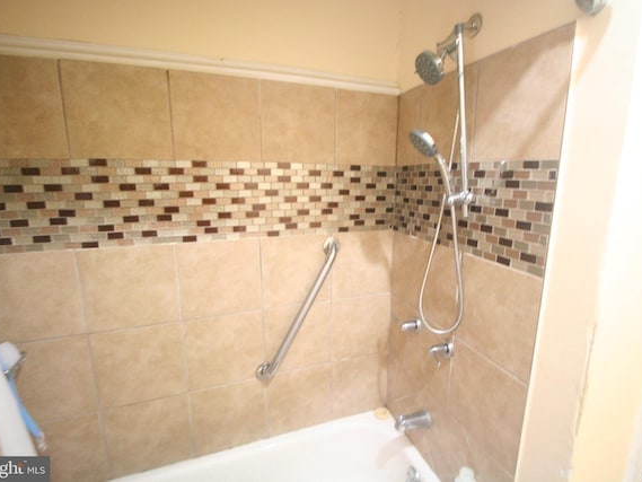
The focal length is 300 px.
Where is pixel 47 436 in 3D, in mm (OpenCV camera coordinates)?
(-890, 639, 1027)

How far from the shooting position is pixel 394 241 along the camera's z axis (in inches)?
50.7

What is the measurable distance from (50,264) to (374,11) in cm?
139

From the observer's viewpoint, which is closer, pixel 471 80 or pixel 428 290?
pixel 471 80

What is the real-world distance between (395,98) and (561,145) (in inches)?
28.0

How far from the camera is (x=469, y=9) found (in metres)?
0.82

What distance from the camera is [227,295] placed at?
1.13 metres

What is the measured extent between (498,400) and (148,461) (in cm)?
123

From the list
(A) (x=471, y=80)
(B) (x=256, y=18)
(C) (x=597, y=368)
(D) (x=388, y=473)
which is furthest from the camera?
(D) (x=388, y=473)

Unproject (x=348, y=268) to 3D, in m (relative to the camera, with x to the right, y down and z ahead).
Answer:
(0.12, 0.11, 1.26)

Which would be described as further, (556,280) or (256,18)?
(256,18)

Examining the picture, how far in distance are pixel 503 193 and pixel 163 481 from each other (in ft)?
4.87

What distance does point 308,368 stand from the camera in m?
1.28

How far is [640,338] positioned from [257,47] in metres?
1.34

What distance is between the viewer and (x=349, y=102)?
1.14 metres

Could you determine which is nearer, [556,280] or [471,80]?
[556,280]

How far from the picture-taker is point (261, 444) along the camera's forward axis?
1.25m

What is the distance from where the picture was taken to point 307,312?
1.17 meters

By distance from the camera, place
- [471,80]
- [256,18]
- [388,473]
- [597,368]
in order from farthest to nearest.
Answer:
[388,473]
[256,18]
[471,80]
[597,368]

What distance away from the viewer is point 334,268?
1.23 metres

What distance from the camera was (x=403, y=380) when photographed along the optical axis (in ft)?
4.12

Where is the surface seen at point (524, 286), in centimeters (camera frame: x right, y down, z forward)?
(50, 11, 72)

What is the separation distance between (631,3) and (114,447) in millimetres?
1802
